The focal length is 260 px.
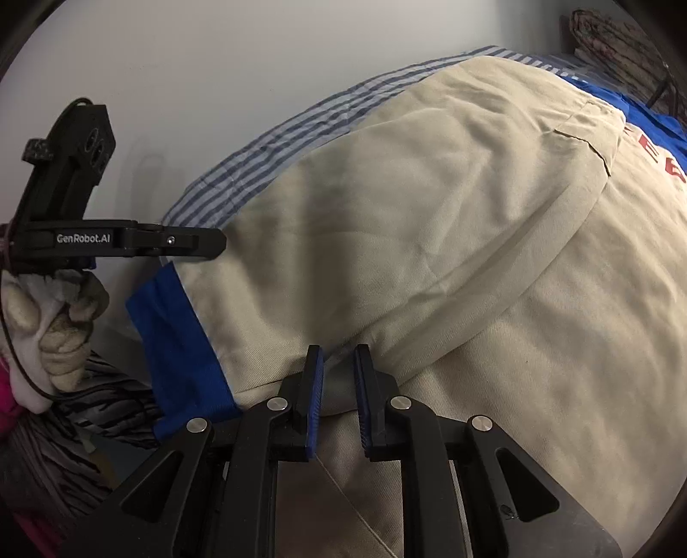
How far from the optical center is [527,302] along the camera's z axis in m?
0.110

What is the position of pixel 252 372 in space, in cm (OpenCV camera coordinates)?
(-4.2, 4.5, 12.6)

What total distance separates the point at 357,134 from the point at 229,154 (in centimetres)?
20.9

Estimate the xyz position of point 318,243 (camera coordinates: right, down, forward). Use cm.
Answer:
(-0.9, -2.4, 15.3)

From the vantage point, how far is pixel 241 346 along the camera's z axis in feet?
0.439

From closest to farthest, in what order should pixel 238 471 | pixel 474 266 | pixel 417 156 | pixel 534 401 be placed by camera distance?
pixel 238 471
pixel 534 401
pixel 474 266
pixel 417 156

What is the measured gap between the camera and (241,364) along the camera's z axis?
12.8cm

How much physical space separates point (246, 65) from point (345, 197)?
10.02 inches

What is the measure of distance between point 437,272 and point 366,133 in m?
0.117

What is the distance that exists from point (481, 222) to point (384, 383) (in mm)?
108

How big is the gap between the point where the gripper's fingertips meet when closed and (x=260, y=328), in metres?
0.045

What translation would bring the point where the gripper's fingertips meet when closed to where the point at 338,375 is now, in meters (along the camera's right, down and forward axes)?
(0.001, 0.006, -0.009)

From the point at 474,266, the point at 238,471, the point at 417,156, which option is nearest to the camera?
the point at 238,471

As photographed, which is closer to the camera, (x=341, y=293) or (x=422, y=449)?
(x=422, y=449)

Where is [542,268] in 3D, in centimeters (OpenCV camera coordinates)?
(11.4, -0.9, 11.1)

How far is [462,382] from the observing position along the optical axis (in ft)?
0.341

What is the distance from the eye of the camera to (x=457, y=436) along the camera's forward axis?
2.51 inches

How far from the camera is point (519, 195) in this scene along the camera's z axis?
5.19 inches

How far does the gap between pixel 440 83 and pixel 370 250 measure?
0.708 ft

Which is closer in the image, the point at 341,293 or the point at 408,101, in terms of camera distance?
the point at 341,293

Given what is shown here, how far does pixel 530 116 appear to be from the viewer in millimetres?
166

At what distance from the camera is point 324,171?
6.65 inches

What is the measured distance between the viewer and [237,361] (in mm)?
130

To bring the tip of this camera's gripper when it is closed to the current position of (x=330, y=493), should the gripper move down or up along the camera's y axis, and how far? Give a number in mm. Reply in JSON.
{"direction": "down", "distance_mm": 61}

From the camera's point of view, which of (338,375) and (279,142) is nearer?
(338,375)

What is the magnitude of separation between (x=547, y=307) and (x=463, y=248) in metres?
0.058

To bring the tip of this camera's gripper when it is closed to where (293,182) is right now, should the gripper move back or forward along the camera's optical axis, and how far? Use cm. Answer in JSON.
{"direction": "forward", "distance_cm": 4.5}
